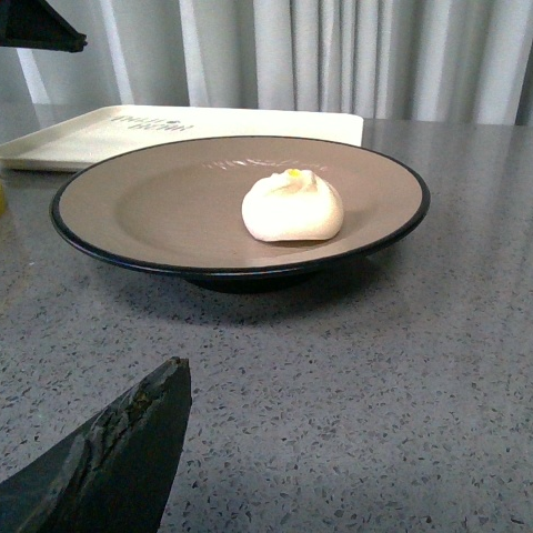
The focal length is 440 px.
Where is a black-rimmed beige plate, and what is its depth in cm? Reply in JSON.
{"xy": [137, 200], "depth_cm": 29.0}
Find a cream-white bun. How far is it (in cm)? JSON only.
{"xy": [293, 207], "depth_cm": 24.5}
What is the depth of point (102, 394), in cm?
19.1
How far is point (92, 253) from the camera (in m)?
0.197
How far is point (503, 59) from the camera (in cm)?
64.0
